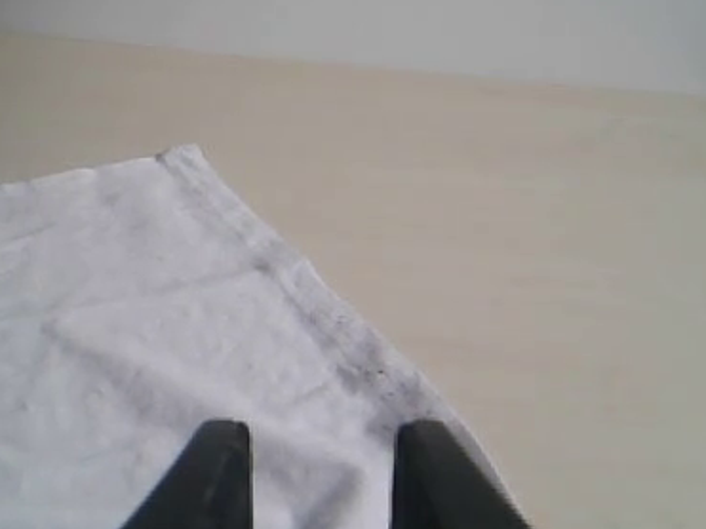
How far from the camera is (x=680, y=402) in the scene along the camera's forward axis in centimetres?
43.7

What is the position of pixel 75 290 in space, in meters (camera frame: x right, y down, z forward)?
(-0.127, 0.012, 0.426)

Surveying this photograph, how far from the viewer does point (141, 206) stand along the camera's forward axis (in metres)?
0.496

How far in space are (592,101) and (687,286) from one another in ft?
0.789

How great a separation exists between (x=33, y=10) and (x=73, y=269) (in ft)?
0.970

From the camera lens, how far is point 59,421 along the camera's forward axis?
0.359m

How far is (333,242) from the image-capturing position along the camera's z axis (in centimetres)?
50.0

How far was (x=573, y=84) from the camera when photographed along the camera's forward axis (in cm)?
73.1

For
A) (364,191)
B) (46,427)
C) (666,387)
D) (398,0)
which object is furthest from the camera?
(398,0)

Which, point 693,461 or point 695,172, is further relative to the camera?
point 695,172

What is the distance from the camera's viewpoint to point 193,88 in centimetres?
63.1

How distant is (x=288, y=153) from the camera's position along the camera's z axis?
57.6 cm

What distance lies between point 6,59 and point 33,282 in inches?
10.24

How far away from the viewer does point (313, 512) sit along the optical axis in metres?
0.347

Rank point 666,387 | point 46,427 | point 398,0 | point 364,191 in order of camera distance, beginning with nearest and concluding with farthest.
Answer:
point 46,427 < point 666,387 < point 364,191 < point 398,0

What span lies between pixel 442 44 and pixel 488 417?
372 mm

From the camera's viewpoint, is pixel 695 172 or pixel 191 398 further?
pixel 695 172

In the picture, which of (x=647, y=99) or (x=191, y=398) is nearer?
(x=191, y=398)

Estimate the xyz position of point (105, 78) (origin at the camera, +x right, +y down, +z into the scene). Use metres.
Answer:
(-0.166, -0.124, 0.620)

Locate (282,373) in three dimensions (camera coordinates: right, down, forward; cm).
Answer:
(-3.1, 4.7, 40.7)

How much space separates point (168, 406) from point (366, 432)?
0.081 metres

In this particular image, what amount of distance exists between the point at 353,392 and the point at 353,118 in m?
0.274

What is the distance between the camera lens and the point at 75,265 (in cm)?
44.1
